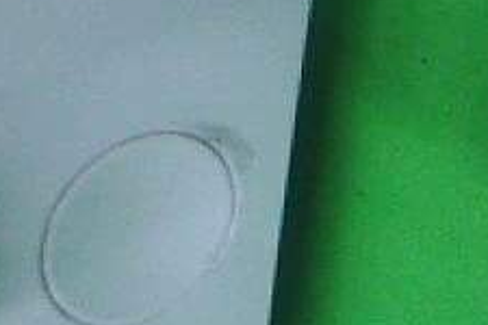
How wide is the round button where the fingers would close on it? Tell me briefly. 3.4 cm or so.
